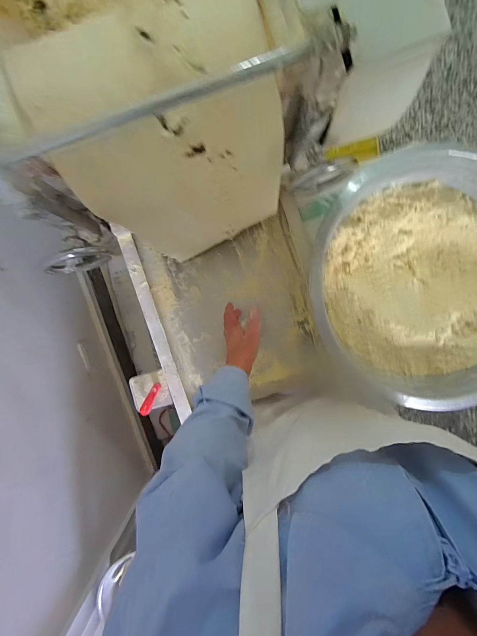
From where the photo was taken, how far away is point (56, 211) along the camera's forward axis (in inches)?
14.54

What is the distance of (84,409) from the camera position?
90.1 centimetres

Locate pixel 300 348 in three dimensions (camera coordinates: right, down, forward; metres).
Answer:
(0.164, 0.082, 0.793)

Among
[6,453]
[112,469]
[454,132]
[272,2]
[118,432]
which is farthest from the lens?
[454,132]

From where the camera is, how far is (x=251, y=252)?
783 mm

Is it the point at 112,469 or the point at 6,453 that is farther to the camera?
the point at 112,469

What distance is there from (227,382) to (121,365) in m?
0.84

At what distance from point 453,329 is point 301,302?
1.132 ft

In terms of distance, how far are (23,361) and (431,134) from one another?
170.0cm

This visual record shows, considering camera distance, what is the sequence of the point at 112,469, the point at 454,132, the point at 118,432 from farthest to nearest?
the point at 454,132
the point at 118,432
the point at 112,469

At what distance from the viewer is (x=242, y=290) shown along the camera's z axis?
2.603 ft

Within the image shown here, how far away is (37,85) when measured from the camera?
0.30 m

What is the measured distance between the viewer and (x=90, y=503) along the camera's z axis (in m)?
0.79

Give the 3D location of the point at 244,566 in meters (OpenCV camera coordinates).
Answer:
(0.004, 0.168, 0.203)

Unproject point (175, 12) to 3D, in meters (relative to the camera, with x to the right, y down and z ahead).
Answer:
(-0.061, -0.300, 0.294)

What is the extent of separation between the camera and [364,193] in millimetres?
654

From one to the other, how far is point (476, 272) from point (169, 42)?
77.4cm

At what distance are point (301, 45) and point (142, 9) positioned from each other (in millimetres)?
167

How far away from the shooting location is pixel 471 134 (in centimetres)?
126.1

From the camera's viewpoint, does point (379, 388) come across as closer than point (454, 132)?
Yes

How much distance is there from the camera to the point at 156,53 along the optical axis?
0.955 feet

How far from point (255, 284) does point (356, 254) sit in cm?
25.8
